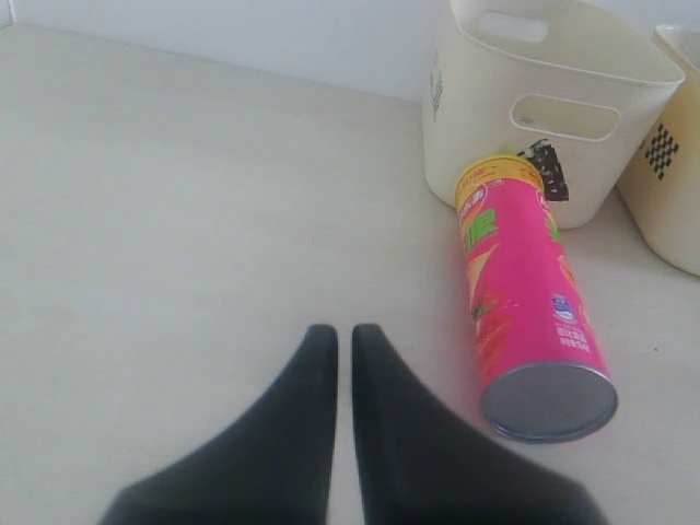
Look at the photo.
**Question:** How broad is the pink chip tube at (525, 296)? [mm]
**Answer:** Approx. 62 millimeters

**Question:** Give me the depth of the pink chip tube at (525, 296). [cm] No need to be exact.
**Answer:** Approx. 30 centimeters

